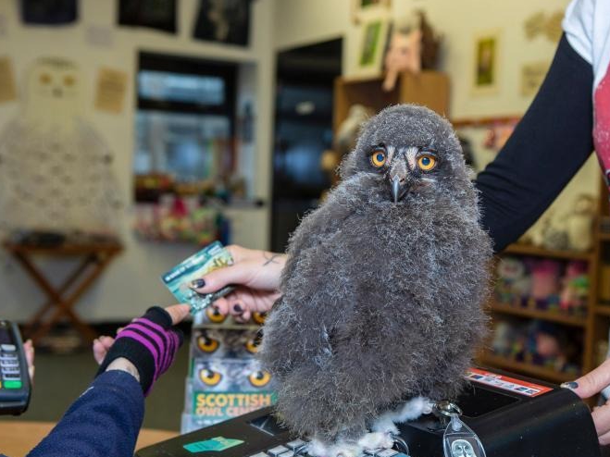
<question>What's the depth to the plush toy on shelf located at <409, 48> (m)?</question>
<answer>The camera is separated from the plush toy on shelf located at <409, 48> by 3.544 metres.</answer>
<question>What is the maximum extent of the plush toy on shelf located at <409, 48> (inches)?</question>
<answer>End to end, the plush toy on shelf located at <409, 48> spans about 10.6 inches.</answer>
